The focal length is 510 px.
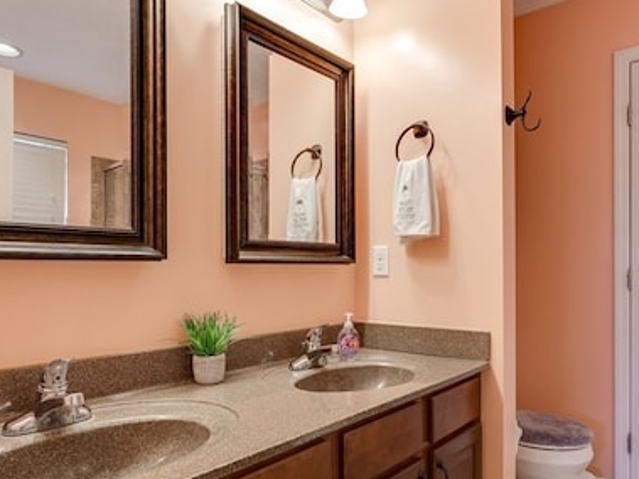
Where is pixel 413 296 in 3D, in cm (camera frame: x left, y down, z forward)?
(-36, 22, 193)

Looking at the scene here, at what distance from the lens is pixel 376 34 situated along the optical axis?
6.92 ft

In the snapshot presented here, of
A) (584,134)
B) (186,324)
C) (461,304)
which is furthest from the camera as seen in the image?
(584,134)

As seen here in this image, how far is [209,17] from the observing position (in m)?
1.63

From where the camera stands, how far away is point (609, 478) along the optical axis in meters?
2.32

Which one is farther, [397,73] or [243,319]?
[397,73]

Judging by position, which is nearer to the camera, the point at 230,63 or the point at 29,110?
the point at 29,110

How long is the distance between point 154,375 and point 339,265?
2.85ft

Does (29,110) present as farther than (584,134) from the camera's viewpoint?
No

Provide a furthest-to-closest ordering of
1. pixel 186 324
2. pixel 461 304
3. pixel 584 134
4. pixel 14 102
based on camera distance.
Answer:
pixel 584 134
pixel 461 304
pixel 186 324
pixel 14 102

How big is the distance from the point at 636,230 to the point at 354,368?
61.4 inches

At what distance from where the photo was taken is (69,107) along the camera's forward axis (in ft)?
4.32

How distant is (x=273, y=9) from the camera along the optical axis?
183cm

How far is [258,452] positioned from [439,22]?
64.4 inches

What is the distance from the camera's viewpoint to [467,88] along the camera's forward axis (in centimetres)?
182

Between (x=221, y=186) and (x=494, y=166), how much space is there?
917mm

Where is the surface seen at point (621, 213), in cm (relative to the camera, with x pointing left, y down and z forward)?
(-143, -12, 236)

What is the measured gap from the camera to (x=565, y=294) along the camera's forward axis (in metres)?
2.52

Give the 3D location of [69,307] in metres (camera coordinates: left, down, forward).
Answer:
(0.61, 0.17, 1.29)

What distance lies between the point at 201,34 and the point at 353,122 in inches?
26.9

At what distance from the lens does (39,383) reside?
3.96 feet

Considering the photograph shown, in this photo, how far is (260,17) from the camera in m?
1.74

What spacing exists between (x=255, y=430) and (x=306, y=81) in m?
1.32
